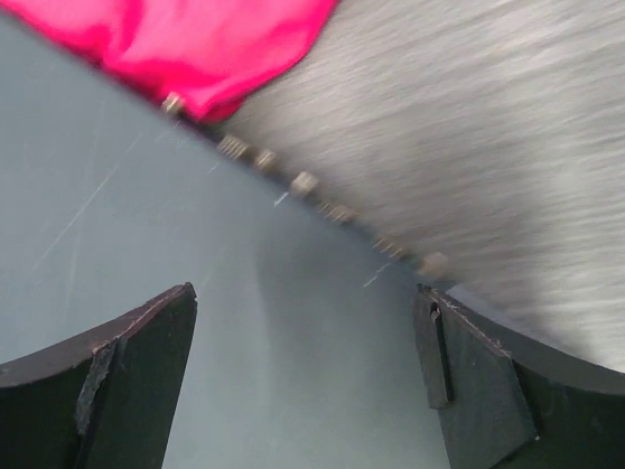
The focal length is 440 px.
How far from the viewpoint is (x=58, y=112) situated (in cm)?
24.0

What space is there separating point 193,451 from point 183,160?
135 mm

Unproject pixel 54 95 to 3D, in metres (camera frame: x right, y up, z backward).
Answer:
(-0.143, 0.077, -0.242)

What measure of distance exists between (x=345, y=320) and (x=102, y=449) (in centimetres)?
10.7

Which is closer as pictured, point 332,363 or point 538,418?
point 538,418

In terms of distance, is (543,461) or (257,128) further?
(257,128)

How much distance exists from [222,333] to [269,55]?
0.447 ft

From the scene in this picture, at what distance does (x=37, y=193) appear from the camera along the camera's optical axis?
9.84 inches

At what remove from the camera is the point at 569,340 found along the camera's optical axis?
0.562ft

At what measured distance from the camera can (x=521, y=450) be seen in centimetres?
7.2

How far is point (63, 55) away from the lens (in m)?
0.241

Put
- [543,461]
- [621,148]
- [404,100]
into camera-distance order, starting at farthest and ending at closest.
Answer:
1. [404,100]
2. [621,148]
3. [543,461]

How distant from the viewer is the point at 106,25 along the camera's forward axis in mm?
247

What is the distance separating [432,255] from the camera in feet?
0.637

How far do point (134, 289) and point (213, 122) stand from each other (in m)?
0.097

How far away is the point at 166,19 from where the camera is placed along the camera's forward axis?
0.237 meters

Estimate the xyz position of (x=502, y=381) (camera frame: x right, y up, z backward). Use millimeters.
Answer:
(35, -27, -79)

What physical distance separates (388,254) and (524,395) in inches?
4.11

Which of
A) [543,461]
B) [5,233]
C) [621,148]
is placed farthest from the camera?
[5,233]

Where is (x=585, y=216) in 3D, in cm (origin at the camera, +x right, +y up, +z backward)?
(10.6, 0.7, -16.9)

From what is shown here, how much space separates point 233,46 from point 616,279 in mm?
199

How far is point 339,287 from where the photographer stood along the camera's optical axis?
0.574 feet

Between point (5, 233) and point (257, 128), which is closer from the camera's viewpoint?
point (257, 128)
